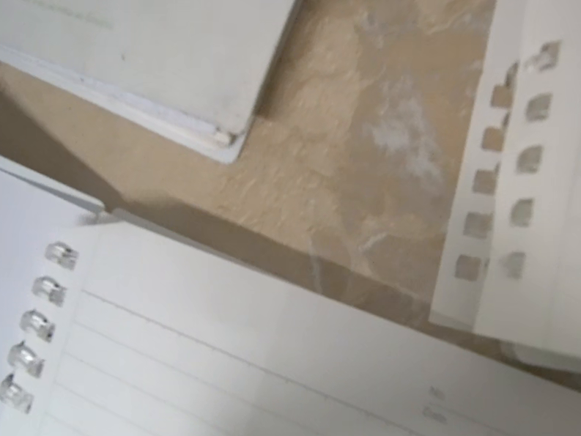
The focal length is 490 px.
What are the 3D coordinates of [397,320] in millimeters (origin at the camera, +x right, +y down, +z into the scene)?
(26, 23, 115)

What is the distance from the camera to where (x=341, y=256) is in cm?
12.4

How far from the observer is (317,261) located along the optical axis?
0.126 metres

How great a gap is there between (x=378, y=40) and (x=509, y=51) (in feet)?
0.107

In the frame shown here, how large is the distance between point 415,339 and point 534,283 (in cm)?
3.1

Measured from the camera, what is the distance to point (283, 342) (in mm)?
119

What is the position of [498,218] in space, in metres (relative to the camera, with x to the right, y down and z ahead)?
(0.043, 0.000, 0.098)

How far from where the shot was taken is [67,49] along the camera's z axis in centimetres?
16.3

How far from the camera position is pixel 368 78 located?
13.0cm

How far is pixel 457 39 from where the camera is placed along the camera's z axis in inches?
4.83

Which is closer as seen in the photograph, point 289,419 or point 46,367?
point 289,419

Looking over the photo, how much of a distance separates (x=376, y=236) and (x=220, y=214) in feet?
0.147

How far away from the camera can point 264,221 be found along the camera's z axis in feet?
0.441

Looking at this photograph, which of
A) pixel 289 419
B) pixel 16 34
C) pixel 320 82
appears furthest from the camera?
pixel 16 34

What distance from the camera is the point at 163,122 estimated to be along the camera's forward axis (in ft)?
0.503

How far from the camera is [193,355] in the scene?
0.410ft

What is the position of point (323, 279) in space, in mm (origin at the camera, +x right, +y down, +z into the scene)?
(9, 15, 124)

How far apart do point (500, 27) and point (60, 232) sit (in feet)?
0.410

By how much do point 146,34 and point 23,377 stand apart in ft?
0.310

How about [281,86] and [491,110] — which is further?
[281,86]

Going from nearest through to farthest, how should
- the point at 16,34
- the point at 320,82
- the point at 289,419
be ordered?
the point at 289,419 → the point at 320,82 → the point at 16,34
